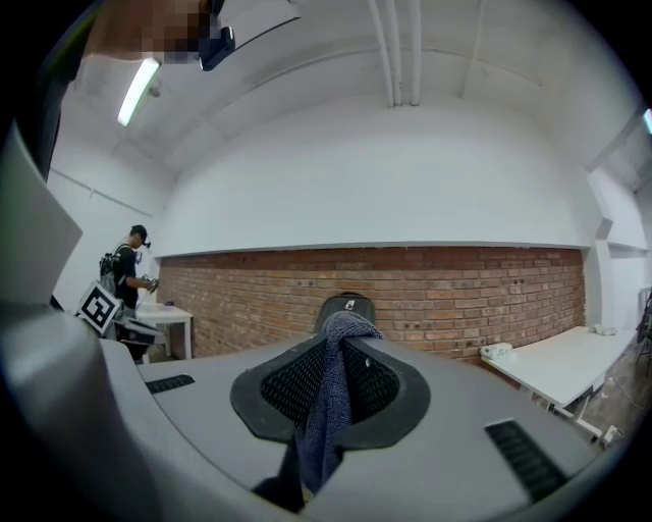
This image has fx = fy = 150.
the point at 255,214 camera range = 108.7 cm.
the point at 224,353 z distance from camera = 108.1 cm.
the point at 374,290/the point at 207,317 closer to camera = The point at 374,290.
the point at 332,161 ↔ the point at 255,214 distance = 69.6 cm.
